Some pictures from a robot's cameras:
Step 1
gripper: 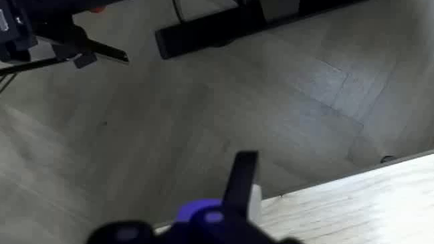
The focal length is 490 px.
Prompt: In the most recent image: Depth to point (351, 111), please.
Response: I'd say 119.4 cm.

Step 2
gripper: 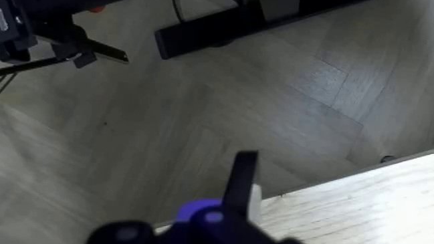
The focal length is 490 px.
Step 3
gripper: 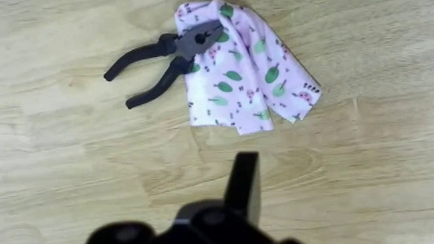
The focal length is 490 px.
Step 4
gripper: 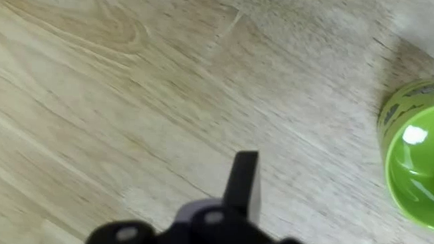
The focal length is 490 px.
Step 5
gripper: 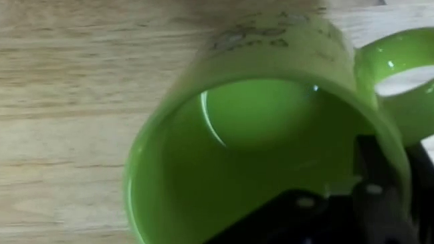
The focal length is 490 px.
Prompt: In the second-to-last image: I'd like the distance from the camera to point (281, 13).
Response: Depth: 37.9 cm.

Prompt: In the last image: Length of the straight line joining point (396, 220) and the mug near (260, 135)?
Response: My estimate is 13.0 cm.

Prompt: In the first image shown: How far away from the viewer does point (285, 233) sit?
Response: Looks like 50.9 cm.

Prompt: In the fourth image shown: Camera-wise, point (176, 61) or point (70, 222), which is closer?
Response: Point (176, 61), I think.

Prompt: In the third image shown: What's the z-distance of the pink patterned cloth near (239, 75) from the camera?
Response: Somewhere near 51.1 cm.

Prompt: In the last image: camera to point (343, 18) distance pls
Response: Its depth is about 28.2 cm.

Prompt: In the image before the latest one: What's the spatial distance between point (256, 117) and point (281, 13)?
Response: Roughly 8.7 cm.

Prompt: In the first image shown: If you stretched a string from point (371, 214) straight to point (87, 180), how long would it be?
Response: I'd say 95.4 cm.

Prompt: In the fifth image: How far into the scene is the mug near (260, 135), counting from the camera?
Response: It's about 23.0 cm away.

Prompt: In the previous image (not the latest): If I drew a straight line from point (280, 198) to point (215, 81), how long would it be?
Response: That's roughly 11.4 cm.

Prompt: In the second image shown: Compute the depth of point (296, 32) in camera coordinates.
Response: I'd estimate 120.8 cm.

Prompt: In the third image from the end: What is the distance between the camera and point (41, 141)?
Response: Looks like 67.3 cm.

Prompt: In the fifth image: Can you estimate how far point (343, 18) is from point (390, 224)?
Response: About 20.3 cm.

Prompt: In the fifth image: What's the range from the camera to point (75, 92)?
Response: 33.2 cm, roughly.

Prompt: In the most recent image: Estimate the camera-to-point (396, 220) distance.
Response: That's 10.3 cm.

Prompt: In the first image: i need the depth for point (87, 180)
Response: It's 131.8 cm away.

